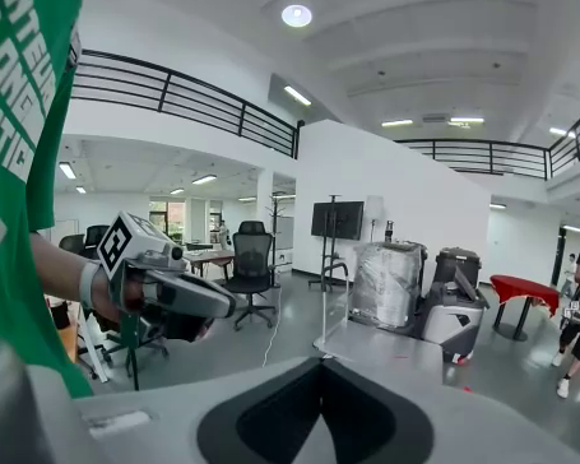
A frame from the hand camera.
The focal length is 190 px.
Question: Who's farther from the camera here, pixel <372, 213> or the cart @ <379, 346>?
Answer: Pixel <372, 213>, I'd say.

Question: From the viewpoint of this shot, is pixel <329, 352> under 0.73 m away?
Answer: nope

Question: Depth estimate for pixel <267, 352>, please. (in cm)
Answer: It's about 157.7 cm away.

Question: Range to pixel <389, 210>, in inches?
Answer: 124.8 in or so.

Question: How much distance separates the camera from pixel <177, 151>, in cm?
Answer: 311.3 cm.

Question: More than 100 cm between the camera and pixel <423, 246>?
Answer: yep

